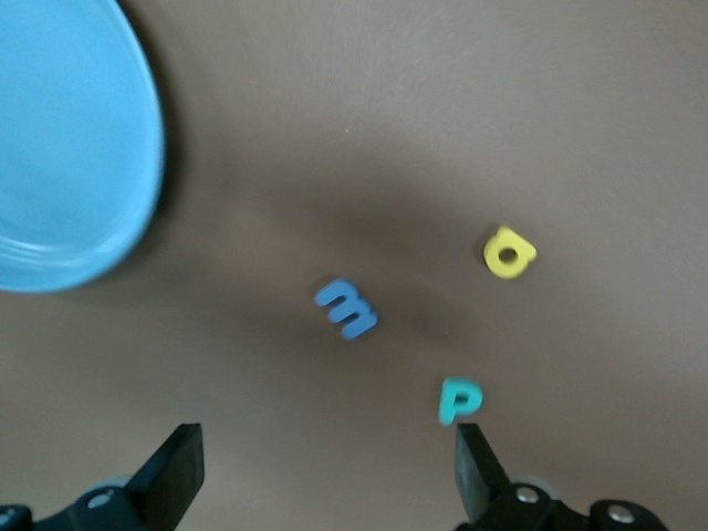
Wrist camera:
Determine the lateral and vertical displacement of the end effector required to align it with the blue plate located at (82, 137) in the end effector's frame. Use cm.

left by 14.2 cm, up by 12.9 cm

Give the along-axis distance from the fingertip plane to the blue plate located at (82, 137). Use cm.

8.3 cm

